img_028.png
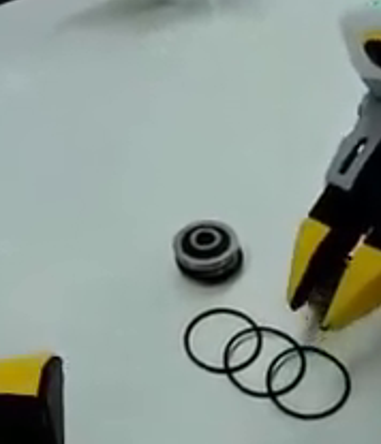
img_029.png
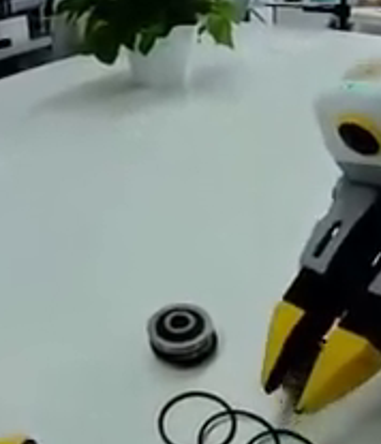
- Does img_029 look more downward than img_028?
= no
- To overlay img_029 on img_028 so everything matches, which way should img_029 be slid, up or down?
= up
